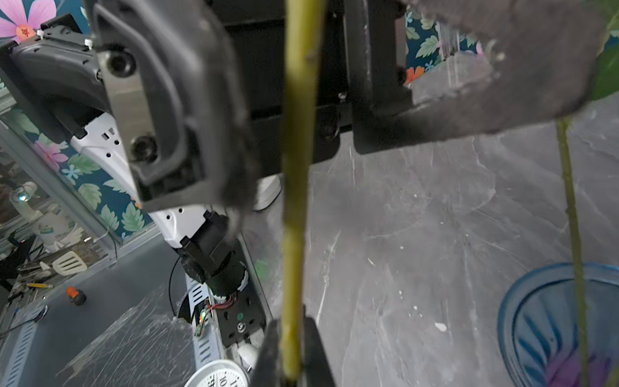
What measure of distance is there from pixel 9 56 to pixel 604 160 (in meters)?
0.771

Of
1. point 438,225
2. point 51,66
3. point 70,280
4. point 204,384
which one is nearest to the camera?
point 51,66

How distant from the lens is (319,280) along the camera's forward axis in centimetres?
53.5

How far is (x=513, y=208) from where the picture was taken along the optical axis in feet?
1.650

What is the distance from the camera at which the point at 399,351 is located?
0.430m

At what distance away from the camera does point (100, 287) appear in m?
0.716

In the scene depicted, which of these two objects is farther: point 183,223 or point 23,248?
point 23,248

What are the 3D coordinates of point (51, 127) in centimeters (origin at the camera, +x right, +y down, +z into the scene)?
(-30.8, -7.4, 35.4)

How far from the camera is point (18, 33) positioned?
518mm

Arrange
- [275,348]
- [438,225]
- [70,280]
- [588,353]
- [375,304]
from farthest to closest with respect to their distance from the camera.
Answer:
[70,280], [438,225], [375,304], [588,353], [275,348]

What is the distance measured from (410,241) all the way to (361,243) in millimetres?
77

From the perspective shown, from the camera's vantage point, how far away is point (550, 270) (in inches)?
8.33

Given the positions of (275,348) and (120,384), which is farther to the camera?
(120,384)

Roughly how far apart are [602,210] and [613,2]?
387 millimetres

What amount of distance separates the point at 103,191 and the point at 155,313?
31.6 centimetres

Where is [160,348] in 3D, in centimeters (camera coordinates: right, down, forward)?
(-25.0, 23.8, 54.9)

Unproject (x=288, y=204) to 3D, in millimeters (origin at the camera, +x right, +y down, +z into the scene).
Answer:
(-4, 2, 66)

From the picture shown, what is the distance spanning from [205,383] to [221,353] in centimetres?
7.2

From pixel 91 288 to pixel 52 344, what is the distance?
0.377ft

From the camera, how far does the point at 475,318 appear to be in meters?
0.424

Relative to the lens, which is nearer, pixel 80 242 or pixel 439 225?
pixel 439 225

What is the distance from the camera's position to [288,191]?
6.6 cm

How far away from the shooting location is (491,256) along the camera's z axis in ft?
1.534
